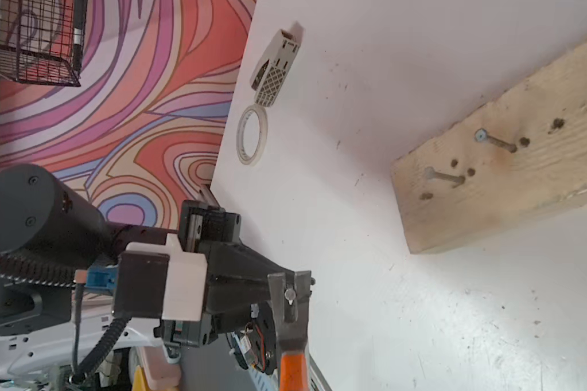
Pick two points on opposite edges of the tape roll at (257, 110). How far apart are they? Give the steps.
Physical size ~ 9.2 cm
Opposite edges: (251, 105), (251, 164)
Size in pixels = 164 - 105 = 59 px
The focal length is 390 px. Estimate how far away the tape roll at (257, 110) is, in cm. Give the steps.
Distance from the camera = focal length * physical size / size in pixels = 390 * 9.2 / 59 = 60.8 cm
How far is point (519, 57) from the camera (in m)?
0.302
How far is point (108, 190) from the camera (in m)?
0.725
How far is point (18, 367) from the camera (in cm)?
44.9
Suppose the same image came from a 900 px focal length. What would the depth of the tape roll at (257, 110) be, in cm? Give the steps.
Distance from the camera = focal length * physical size / size in pixels = 900 * 9.2 / 59 = 140.3 cm
